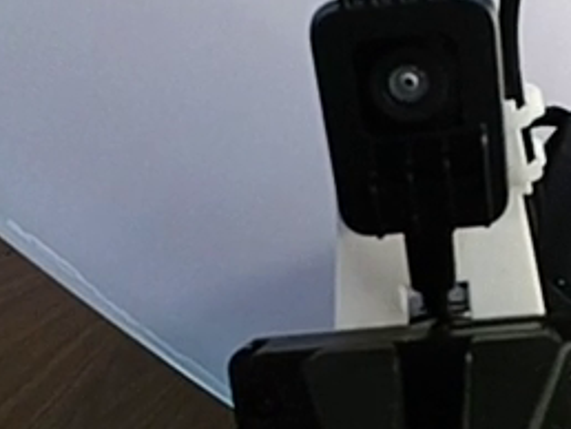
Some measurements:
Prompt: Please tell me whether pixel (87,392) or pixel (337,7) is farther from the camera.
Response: Pixel (87,392).

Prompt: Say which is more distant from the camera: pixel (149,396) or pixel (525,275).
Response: Pixel (149,396).

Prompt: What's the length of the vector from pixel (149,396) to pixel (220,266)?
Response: Approximately 0.168 m.

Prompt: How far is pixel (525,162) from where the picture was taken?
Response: Approximately 0.166 m.

